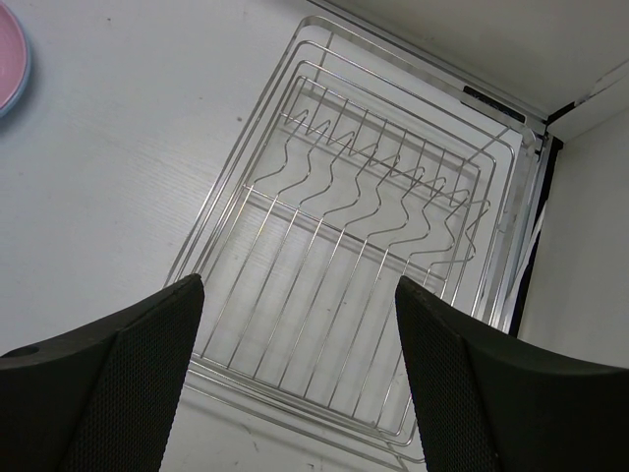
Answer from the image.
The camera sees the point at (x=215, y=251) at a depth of 45.6 centimeters.
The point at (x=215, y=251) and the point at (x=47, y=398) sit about 40.1 centimeters from each other.
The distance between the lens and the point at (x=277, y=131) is 49.9 centimeters.
